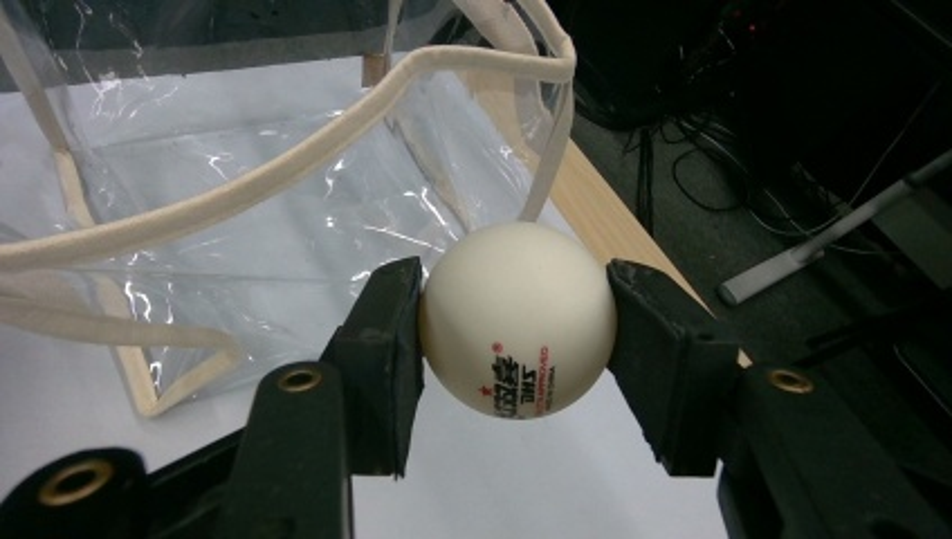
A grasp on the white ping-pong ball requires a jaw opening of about 35 millimetres.
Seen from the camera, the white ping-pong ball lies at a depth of 83 millimetres.
